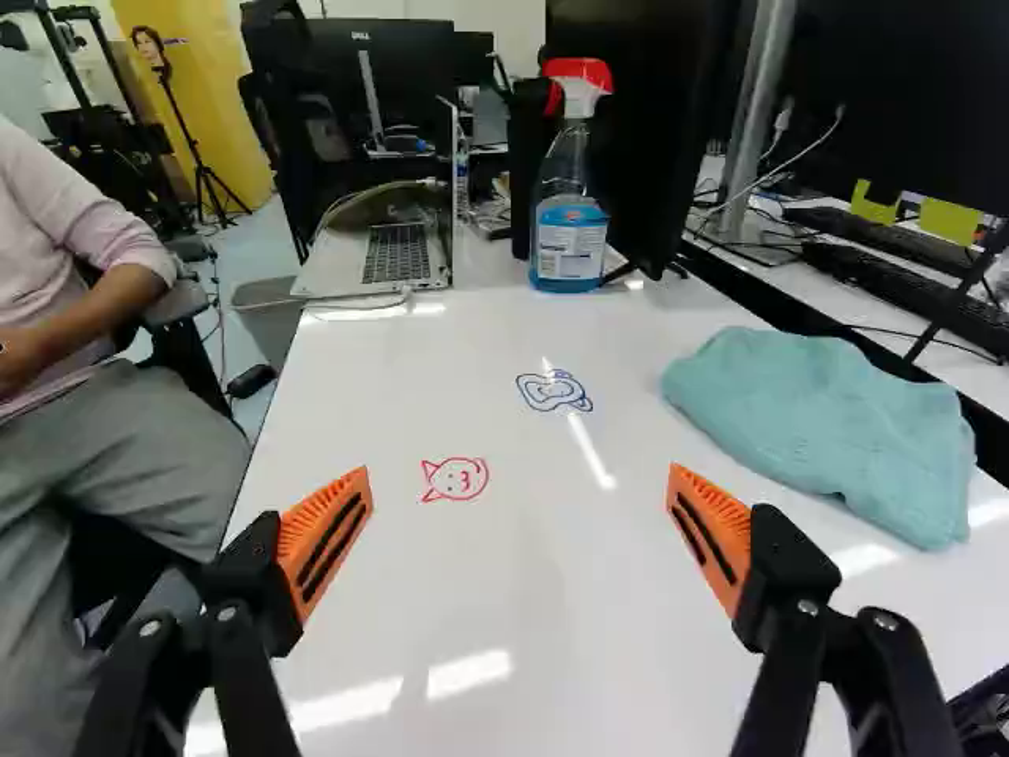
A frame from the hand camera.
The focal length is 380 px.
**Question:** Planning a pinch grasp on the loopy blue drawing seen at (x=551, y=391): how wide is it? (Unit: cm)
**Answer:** About 6.6 cm.

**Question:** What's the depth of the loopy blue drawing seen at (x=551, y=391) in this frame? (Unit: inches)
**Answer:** I'd estimate 15.0 in.

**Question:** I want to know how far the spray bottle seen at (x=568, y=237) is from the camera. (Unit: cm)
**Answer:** 50.9 cm or so.

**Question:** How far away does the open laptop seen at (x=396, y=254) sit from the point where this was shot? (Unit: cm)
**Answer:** About 63.1 cm from the camera.

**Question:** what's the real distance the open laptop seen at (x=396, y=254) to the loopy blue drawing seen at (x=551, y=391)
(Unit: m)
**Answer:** Roughly 0.413 m.

